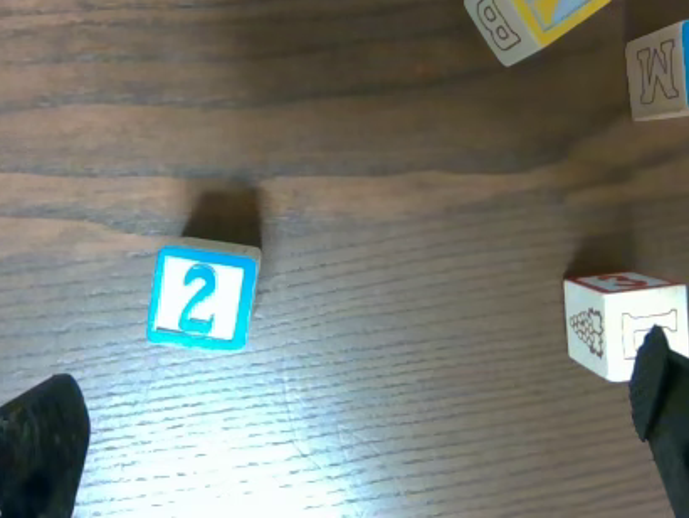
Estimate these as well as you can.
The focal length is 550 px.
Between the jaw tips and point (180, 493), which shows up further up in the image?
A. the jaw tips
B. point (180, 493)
A
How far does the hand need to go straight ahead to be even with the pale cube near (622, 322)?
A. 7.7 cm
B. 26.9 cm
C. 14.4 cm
A
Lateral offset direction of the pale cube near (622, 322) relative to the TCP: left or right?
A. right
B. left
A
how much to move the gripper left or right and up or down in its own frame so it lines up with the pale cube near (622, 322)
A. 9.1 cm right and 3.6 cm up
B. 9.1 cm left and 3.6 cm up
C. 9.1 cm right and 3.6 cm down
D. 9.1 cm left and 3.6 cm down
C
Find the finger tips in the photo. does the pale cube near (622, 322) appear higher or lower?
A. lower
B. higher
B
